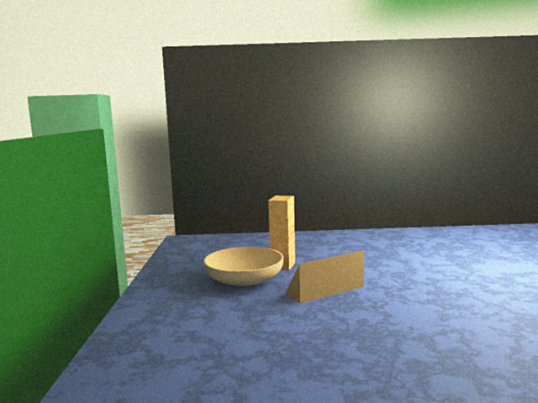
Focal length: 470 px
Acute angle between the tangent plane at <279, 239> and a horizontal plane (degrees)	90
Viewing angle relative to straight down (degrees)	79
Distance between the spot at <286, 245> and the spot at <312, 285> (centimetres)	19
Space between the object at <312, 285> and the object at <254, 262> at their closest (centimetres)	5
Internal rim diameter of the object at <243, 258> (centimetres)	17
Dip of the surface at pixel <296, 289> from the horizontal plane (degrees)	90
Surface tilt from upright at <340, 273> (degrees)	0
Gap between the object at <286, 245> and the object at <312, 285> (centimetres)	12
